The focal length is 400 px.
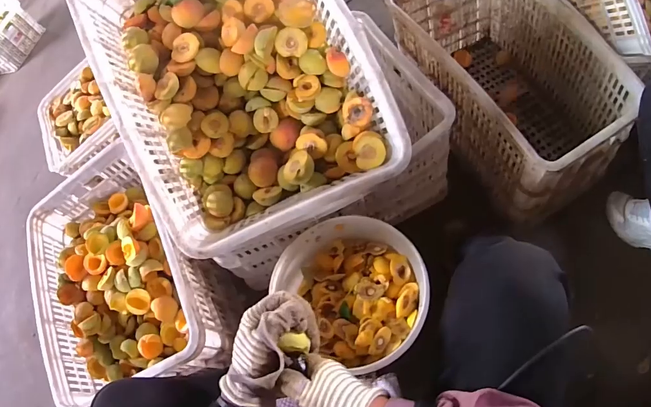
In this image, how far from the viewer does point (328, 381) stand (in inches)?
13.98

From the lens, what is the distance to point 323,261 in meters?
0.700

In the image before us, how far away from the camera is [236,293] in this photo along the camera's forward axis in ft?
2.816

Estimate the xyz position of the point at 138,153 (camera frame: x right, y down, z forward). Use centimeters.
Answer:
(-25.8, -7.4, 51.0)

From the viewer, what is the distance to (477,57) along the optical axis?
0.992m

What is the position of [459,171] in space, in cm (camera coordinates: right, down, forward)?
(33.4, -8.3, 94.1)

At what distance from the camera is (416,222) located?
1.214 meters

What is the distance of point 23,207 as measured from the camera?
1150mm

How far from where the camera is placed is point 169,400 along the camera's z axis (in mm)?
431

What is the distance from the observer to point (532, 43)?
837mm

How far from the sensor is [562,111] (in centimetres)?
85.8

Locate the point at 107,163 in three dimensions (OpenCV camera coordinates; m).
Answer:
(-0.488, -0.100, 0.803)
